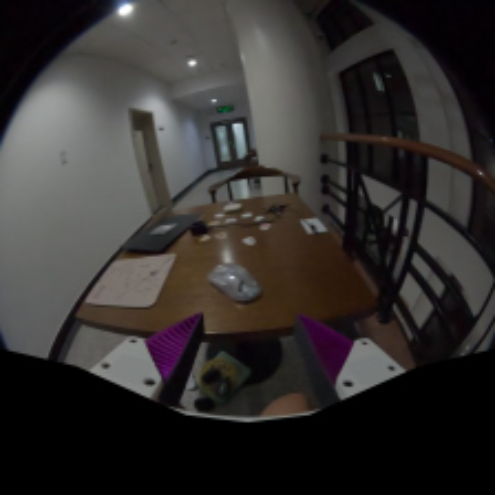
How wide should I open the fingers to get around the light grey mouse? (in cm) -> The light grey mouse: about 5.6 centimetres.
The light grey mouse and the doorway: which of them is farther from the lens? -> Farther: the doorway
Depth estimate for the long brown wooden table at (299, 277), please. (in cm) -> Somewhere near 38.8 centimetres.
